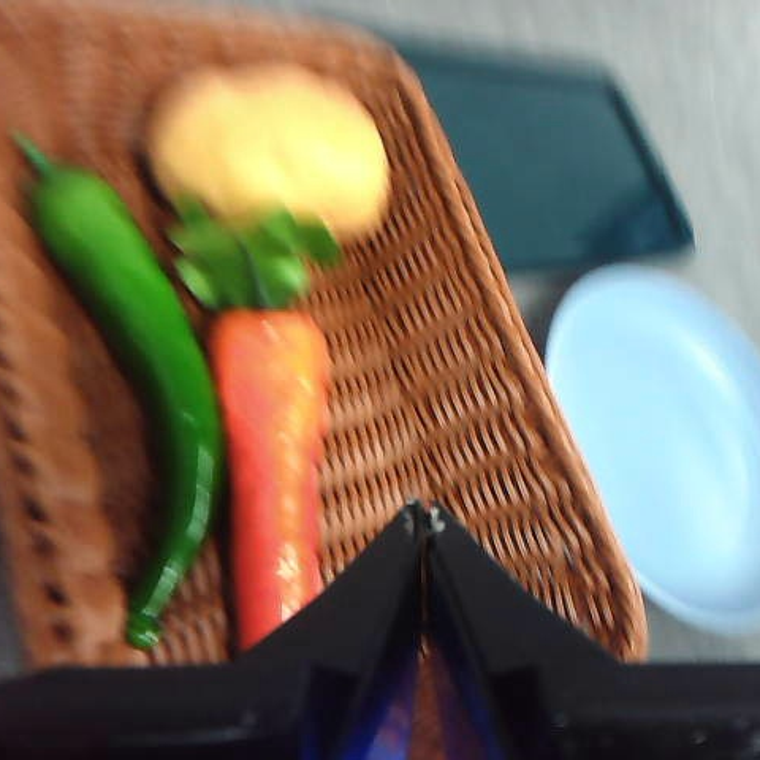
For the potato to get to the pepper, it must be dragged across the image to the left.
Toward the pepper, the potato must move in the image in this vertical direction: down.
